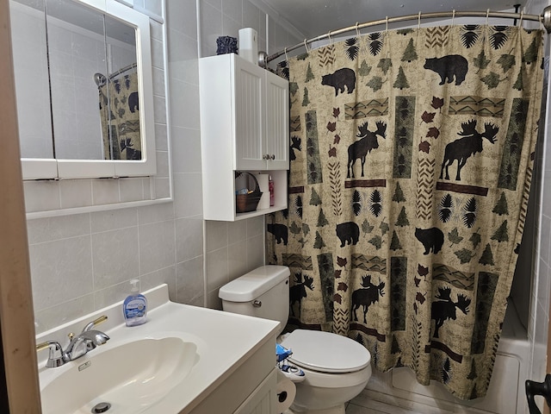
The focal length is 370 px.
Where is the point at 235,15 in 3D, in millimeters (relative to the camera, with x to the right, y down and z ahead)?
(-213, -1017, 1952)

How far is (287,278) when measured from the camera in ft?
7.01

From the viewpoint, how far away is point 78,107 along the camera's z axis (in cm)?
117

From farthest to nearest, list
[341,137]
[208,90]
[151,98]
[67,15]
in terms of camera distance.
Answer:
[341,137]
[208,90]
[151,98]
[67,15]

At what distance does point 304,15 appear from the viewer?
7.68ft

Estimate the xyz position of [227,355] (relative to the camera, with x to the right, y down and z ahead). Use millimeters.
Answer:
(-143, 444, 1099)

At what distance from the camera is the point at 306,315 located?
2250 mm

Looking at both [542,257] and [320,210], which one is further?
[320,210]

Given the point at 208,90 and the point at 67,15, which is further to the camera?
the point at 208,90

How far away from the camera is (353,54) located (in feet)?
6.52

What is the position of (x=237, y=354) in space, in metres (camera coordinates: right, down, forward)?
(-0.12, 0.44, 1.11)

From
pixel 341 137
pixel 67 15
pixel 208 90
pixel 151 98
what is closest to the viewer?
pixel 67 15

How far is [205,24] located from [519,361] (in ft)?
7.40

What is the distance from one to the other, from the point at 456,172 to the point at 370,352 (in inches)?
43.0

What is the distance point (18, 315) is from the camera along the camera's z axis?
1.10 ft

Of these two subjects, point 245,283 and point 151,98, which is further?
point 245,283

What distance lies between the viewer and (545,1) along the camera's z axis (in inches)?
66.6

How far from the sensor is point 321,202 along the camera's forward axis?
2160 mm

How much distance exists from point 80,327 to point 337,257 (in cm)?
135

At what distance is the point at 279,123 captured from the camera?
2090 millimetres

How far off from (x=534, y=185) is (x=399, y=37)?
1.05m

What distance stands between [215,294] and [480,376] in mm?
1411

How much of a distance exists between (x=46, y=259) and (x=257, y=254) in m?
1.32
